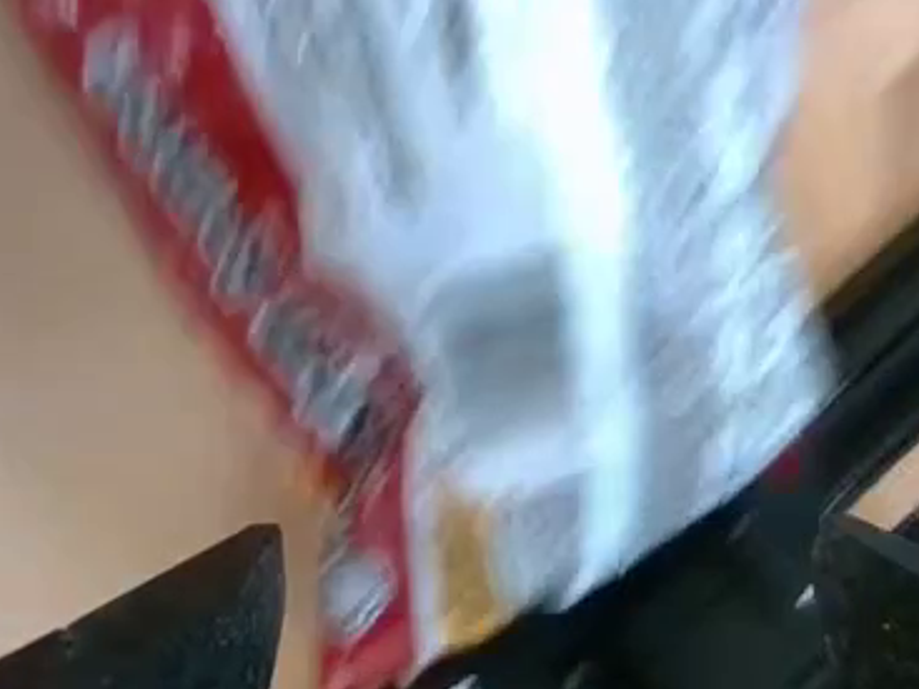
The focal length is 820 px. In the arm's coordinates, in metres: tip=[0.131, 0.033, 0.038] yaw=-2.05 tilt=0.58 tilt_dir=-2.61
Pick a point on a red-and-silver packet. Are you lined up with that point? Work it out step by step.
Red-and-silver packet: at (504, 274)
Going straight down, the gripper lands at: (467, 454)
Gap right in the picture: about 0.007 m
Gap up in the picture: about 0.027 m
Picture right, in the arm's axes = (cos(yaw), sin(yaw)) = (cos(-2.05), sin(-2.05)) = (-0.461, -0.887)
Picture up, in the arm's axes = (-sin(yaw), cos(yaw)) = (0.887, -0.461)
Move = gap right * picture right + gap up * picture up = 0.007 * (-0.461, -0.887) + 0.027 * (0.887, -0.461) = (0.021, -0.019) m
Goal = tip + move = (0.131, 0.033) + (0.021, -0.019) = (0.152, 0.014) m
Distance to move = sqrt(0.021^2 + (-0.019)^2) = 0.028 m
Lined up (within 0.02 m)? 0.028 >= 0.02, so no
